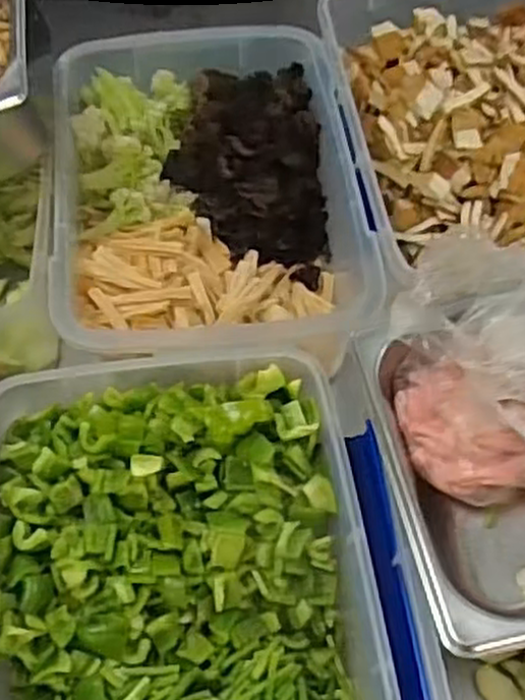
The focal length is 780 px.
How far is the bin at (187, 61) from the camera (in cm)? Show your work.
Opposite edges: (216, 27), (216, 346)
Real span ≈ 30.7 cm
Span in the image = 346 − 27 = 319 px
Distance from the camera = focal length × real span ÷ span in the image = 780 × 30.7 ÷ 319 = 75.1 cm
